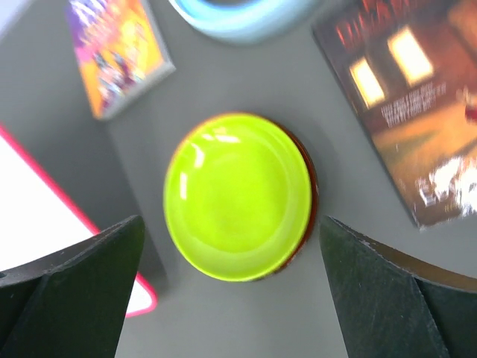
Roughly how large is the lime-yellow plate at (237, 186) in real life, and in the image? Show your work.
True size ~ 15.0 cm
Edges: (237, 113), (237, 280)
Apparent size = 280 - 113 = 167 px
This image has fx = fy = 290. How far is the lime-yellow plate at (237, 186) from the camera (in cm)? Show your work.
Depth = focal length * true size / apparent size = 290 * 15.0 / 167 = 26.0 cm
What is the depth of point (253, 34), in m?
0.280
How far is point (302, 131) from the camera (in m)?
0.273
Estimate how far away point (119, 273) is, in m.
0.117
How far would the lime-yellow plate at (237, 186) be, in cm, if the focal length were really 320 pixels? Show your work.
Depth = focal length * true size / apparent size = 320 * 15.0 / 167 = 28.7 cm
